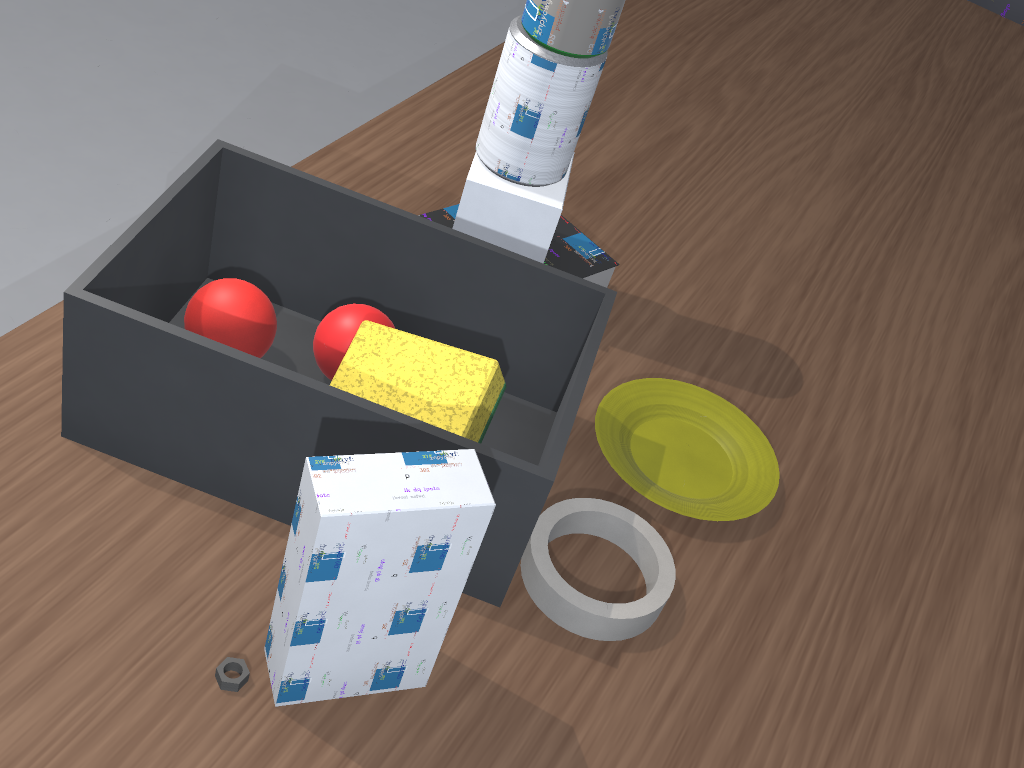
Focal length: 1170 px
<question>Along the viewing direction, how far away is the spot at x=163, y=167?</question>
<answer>As far as I can tell, the spot at x=163, y=167 is 2094 millimeters from the camera.</answer>
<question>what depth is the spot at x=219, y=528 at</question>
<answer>The spot at x=219, y=528 lies at roughly 726 millimeters from the camera.</answer>
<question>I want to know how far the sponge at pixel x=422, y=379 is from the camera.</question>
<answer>The sponge at pixel x=422, y=379 is at a depth of 748 millimeters.</answer>
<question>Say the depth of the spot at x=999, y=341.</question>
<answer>The camera sees the spot at x=999, y=341 at a depth of 1136 millimeters.</answer>
